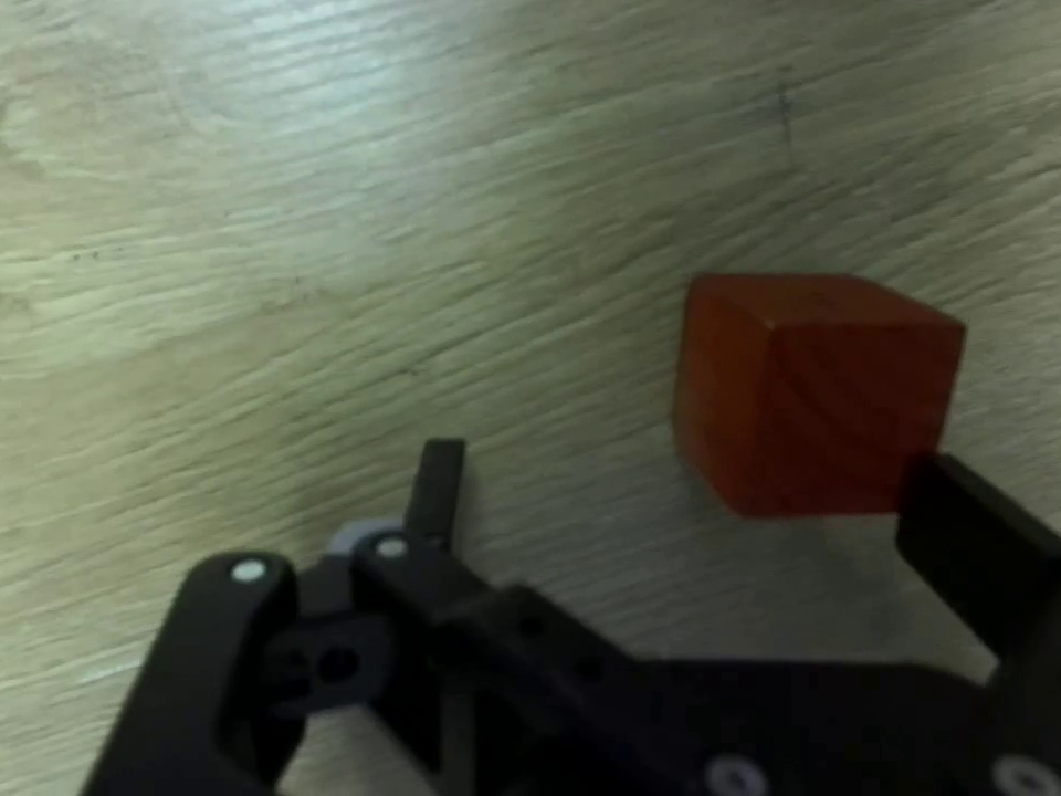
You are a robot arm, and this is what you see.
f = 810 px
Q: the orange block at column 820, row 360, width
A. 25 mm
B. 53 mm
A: B. 53 mm
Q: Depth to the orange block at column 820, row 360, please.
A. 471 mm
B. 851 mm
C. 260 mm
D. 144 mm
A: D. 144 mm
